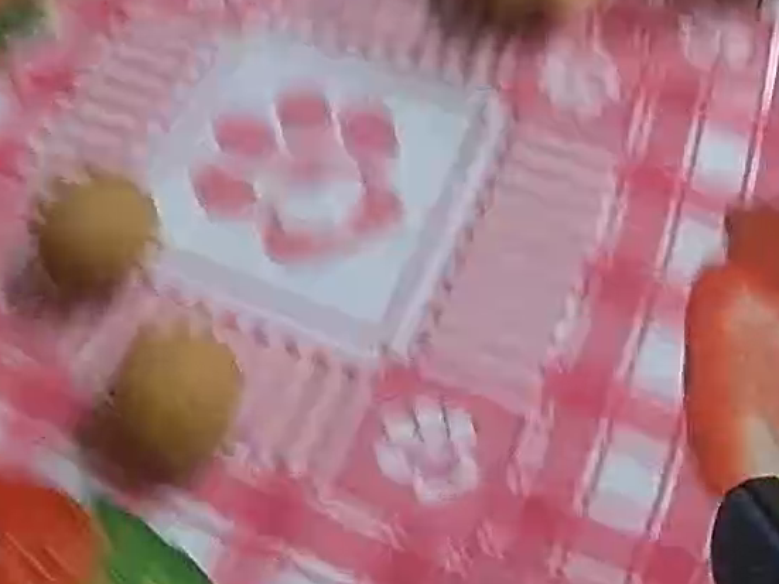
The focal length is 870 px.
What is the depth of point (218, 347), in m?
0.156
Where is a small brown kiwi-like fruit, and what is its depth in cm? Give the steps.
Location: (95, 228)
Edge pixels: (45, 278), (138, 185)
Span in the image = sqrt((138 - 45)**2 + (278 - 185)**2) = 132 px
Actual span ~ 2.7 cm
Distance = focal length * actual span / span in the image = 870 * 2.7 / 132 = 17.8 cm
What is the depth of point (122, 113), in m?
0.205
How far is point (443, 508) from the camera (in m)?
0.156
